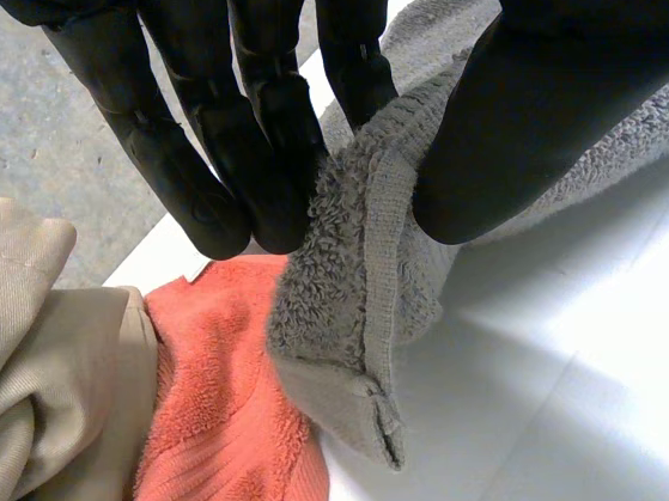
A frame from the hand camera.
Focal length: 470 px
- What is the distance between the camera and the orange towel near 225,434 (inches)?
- About 8.1 in from the camera.
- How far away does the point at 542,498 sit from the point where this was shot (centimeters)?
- 13.4 cm or so.
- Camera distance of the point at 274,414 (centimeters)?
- 19.7 cm, roughly.
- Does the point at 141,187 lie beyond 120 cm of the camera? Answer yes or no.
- No
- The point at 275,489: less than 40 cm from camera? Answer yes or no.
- Yes
